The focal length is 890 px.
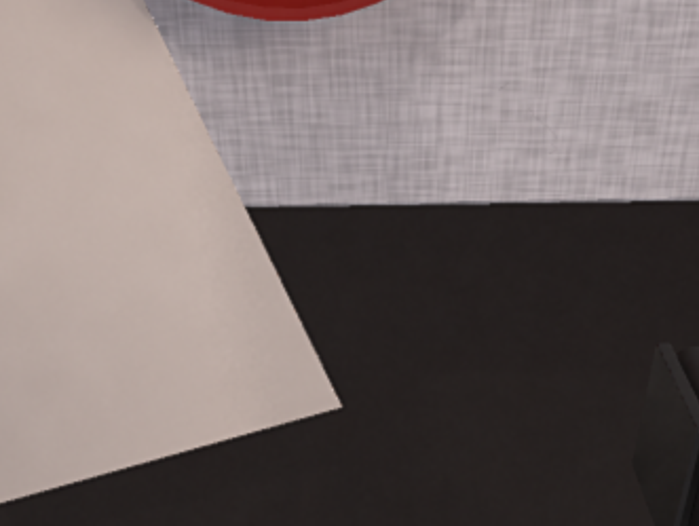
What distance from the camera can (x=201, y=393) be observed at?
0.951 feet

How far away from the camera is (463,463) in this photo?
0.581 metres

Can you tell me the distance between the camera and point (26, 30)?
0.224 m

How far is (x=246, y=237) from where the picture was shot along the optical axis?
0.845 ft

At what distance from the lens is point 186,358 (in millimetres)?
282

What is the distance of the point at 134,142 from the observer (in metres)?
0.241

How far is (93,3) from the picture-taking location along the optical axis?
220 millimetres

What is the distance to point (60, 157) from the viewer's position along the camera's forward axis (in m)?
0.244
